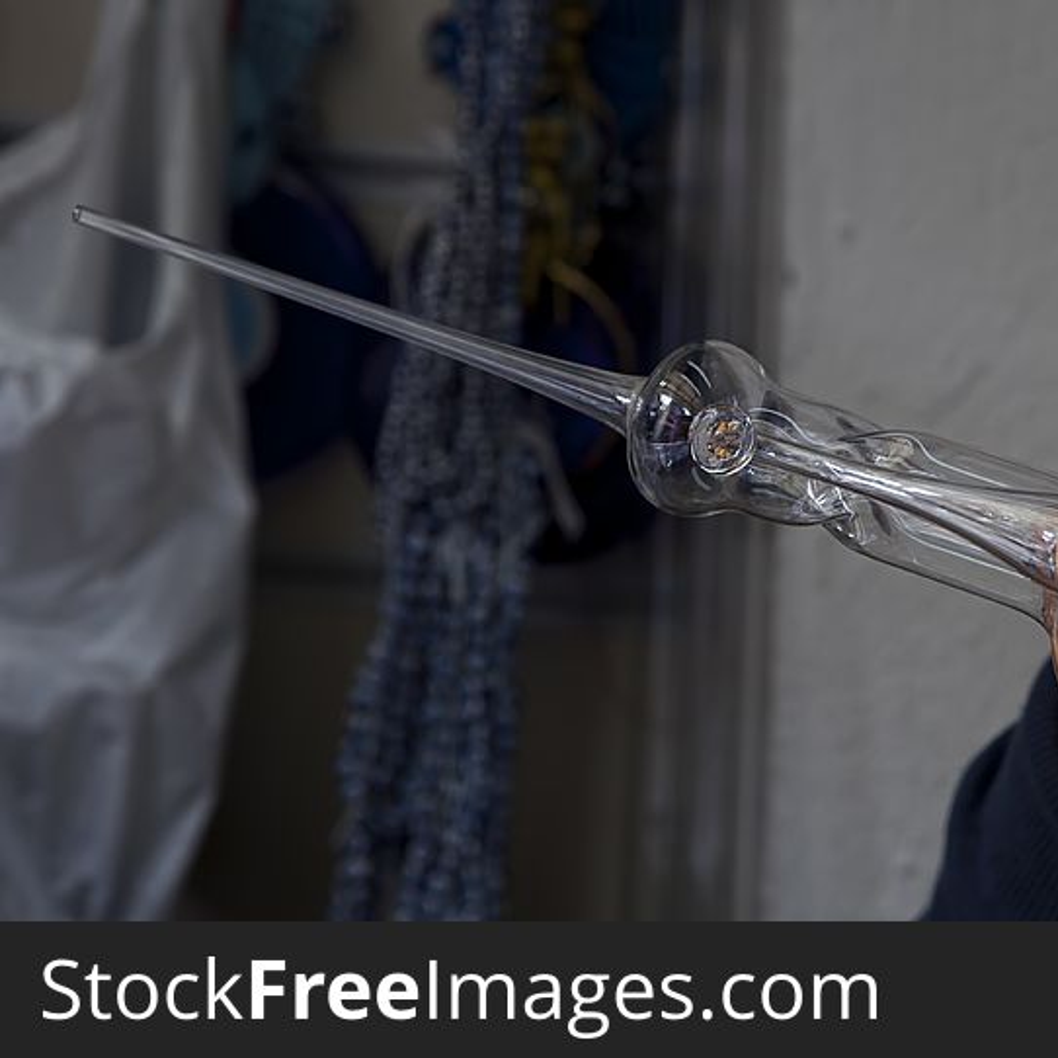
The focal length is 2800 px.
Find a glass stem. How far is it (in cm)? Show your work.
Position in the image: (412, 330)
Opposite edges: (73, 213), (631, 405)
Apparent size = √((631 - 73)² + (405 - 213)²) = 590 px
Physical size ≈ 14.2 cm
Depth = focal length · physical size / apparent size = 2800 · 14.2 / 590 = 67.4 cm
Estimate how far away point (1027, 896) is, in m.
0.97
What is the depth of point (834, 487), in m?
0.72
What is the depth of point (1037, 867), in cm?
97.1
